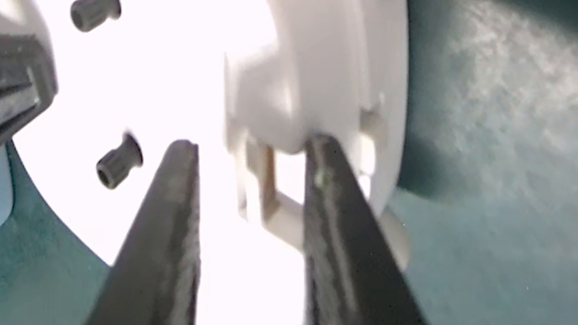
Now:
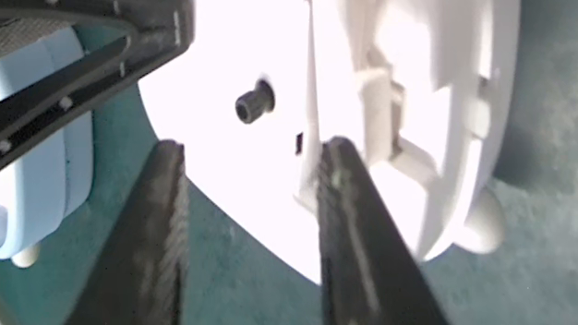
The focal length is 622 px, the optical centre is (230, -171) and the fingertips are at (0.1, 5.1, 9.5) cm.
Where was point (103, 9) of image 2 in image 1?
out of view
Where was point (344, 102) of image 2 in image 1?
[212, 156]
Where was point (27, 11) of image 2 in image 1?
out of view
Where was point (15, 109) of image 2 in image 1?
out of view
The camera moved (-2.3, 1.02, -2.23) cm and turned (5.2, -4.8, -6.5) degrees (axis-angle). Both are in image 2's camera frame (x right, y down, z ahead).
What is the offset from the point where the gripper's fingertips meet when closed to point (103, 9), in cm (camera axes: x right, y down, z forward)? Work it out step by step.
Match in image 1: out of view, so can't triangulate
Estimated depth ≈ 14.1 cm
Right of the camera ≈ -2.9 cm
Down from the camera ≈ 3.8 cm
From the fingertips = (right, down, depth) − fingertips = (-2.9, 3.8, 14.1) − (0.1, 5.1, 9.5) = (-3.0, -1.3, 4.6) cm
Between the fingers? no
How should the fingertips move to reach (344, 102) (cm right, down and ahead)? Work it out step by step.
Match in image 1: (212, 156)
Lens distortion: small
With the camera's turn undone = (212, 156) rotated by (-5.2, 4.8, 6.5) degrees = (222, 230)
Disparity in y = 230 − 102 = 128 px
Pixels from centre = 230 − (-171) = 401 px
Depth = (focal length × move down − pixels from centre × move ahead) / disparity = (622 × 1.02 − 401 × (-2.23)) / 128 = (634.44 − (-894.23)) / 128 = 1528.67 / 128 = 11.9 cm
Right of the camera ≈ 2.2 cm
Down from the camera ≈ 4.9 cm
From the fingertips = (right, down, depth) − fingertips = (2.2, 4.9, 11.9) − (0.1, 5.1, 9.5) = (2.1, -0.2, 2.4) cm
Between the fingers? no
